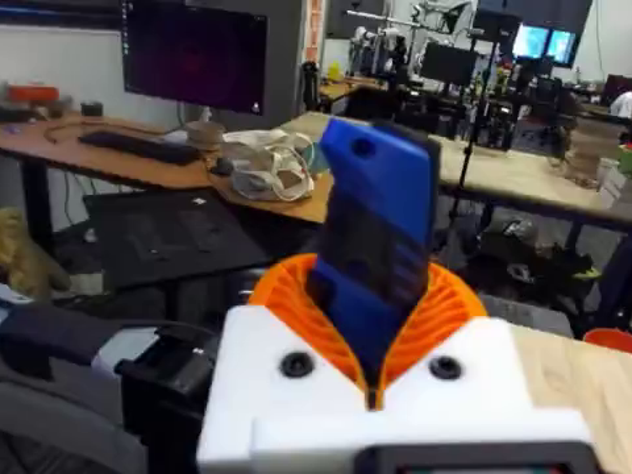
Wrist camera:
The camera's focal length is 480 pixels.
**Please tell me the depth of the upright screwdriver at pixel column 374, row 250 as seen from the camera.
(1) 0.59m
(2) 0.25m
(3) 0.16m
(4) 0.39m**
(3)

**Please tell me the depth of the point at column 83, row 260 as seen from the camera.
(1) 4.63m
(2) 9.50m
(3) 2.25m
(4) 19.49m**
(3)

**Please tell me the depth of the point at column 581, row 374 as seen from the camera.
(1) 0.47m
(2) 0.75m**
(2)

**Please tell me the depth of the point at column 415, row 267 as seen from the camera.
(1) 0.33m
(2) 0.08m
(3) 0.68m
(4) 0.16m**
(4)

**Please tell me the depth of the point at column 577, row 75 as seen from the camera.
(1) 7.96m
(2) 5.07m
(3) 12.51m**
(2)

